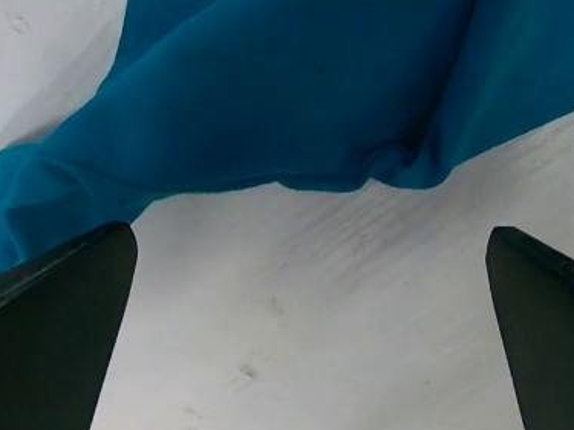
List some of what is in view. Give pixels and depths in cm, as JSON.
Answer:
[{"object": "shirt", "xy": [354, 37], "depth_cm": 13.0}]

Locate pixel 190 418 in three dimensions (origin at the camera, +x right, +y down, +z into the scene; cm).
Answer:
(-3.4, 7.3, 22.5)

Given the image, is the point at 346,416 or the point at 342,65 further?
the point at 346,416

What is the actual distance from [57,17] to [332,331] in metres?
0.124

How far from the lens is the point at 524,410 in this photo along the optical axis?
12.4cm

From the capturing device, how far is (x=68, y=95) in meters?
0.168

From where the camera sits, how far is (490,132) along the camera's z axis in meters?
0.152

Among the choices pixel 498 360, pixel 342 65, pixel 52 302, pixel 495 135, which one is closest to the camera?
pixel 52 302

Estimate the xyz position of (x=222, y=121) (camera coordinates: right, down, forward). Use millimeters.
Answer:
(-14, -21, 136)

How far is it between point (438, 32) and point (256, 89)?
4.3 centimetres

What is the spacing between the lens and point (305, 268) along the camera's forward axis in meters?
0.188

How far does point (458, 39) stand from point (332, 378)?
0.125m

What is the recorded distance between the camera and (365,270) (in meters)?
0.186

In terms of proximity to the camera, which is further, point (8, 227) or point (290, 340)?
point (290, 340)

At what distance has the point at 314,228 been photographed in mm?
180

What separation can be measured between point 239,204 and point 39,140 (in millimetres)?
60

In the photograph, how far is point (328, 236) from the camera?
181 mm

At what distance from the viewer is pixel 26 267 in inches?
4.55
